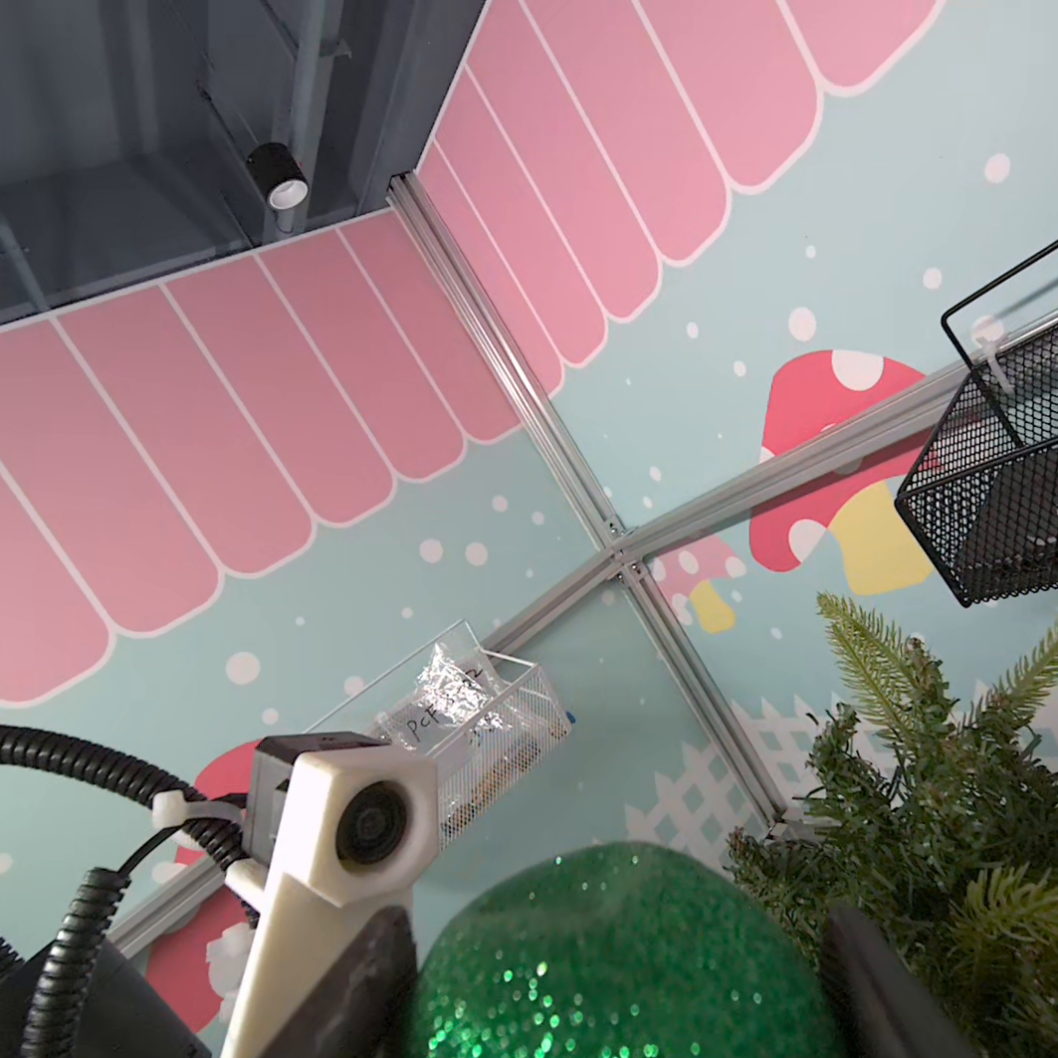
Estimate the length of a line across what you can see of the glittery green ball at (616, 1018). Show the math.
True span: about 4.8 cm
Edge pixels: (407, 1018), (831, 1018)
Span in pixels = 831 - 407 = 424 px
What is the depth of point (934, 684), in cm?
23.7
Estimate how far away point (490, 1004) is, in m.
0.072
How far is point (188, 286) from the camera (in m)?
0.717
